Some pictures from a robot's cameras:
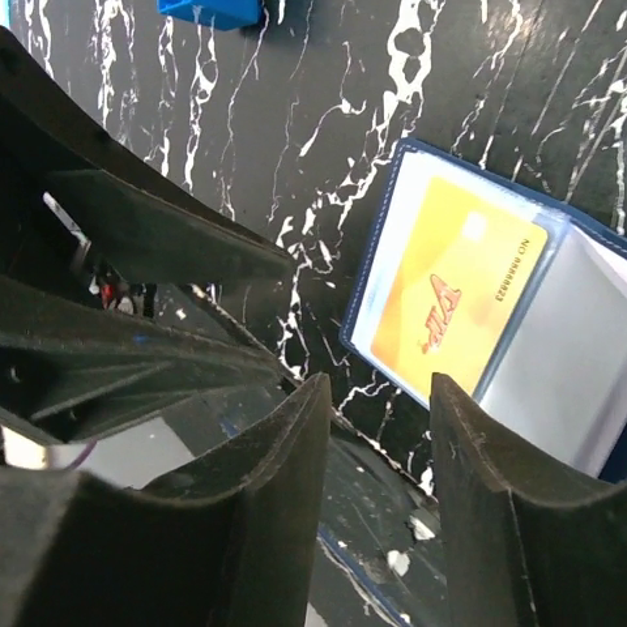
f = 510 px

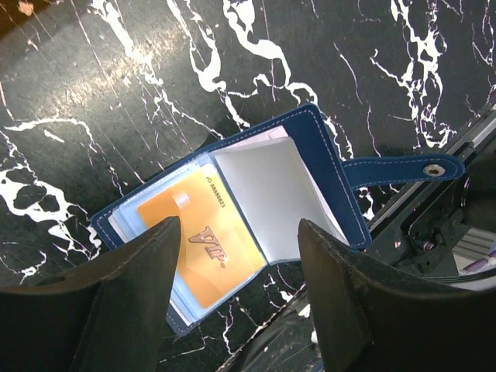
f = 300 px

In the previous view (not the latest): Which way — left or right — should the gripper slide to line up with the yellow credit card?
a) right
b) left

a)

